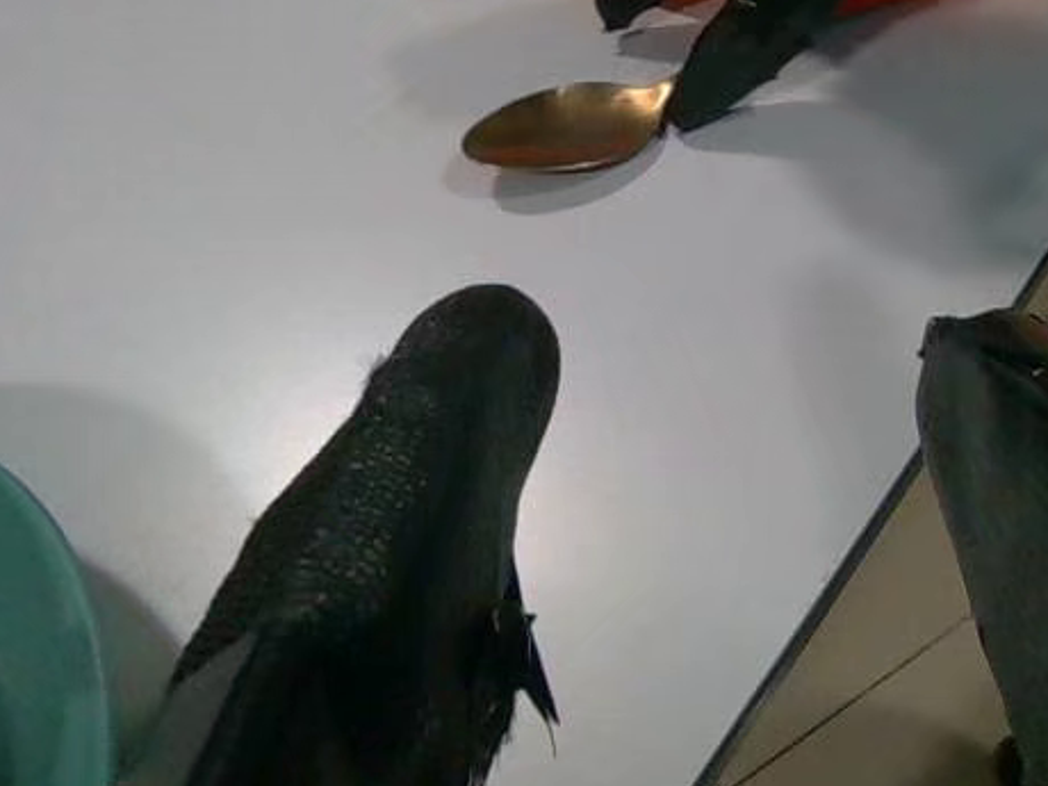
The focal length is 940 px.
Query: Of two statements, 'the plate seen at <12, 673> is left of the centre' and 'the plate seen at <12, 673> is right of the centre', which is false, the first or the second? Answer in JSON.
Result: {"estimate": "the second"}
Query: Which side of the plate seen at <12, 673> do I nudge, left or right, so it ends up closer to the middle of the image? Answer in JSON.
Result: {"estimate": "left"}
